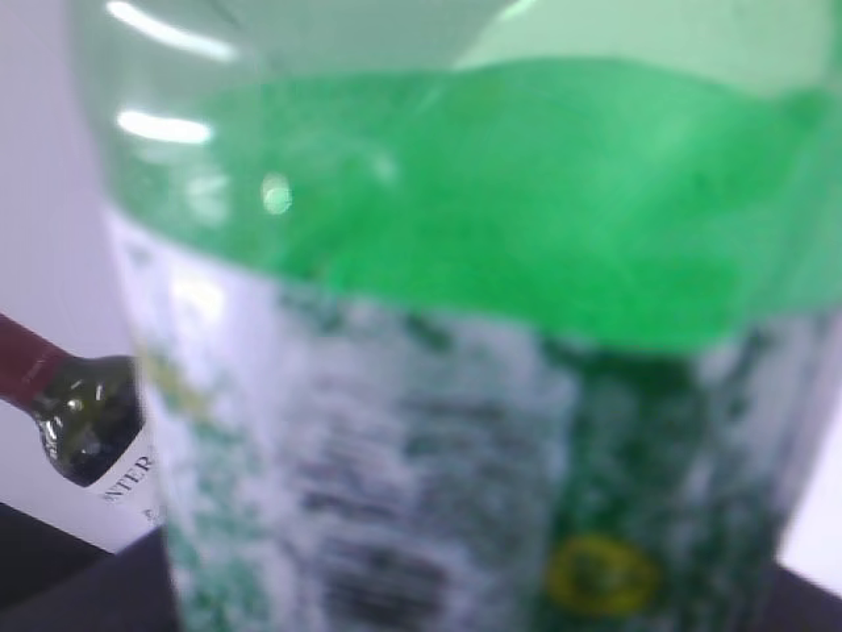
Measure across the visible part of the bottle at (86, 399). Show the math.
Actual span: about 5.2 cm
Edges: (61, 474), (100, 358)
Span in the image = sqrt((100 - 61)^2 + (474 - 358)^2) = 122 px
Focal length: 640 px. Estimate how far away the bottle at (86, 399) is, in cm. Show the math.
Depth = focal length * actual span / span in the image = 640 * 5.2 / 122 = 27.3 cm
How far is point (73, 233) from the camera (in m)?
0.44
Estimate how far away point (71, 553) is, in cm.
55.5
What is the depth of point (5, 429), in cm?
49.4
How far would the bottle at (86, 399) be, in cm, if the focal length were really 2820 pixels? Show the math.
Depth = focal length * actual span / span in the image = 2820 * 5.2 / 122 = 120.2 cm
